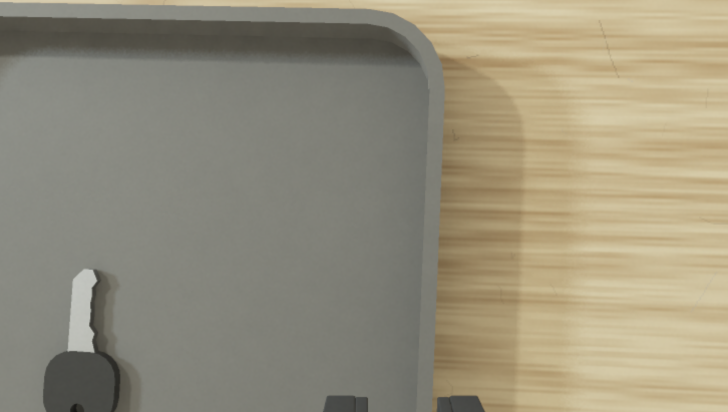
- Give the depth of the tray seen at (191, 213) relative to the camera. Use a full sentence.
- The distance between the lens and the tray seen at (191, 213) is 21.7 cm.
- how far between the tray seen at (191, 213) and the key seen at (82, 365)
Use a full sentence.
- The tray seen at (191, 213) and the key seen at (82, 365) are 5.1 cm apart.
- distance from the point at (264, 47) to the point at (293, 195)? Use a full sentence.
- Going straight from the point at (264, 47) to the point at (293, 195) covers 4.2 cm.
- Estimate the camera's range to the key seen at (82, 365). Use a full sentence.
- The camera's distance to the key seen at (82, 365) comes out to 21.5 cm.
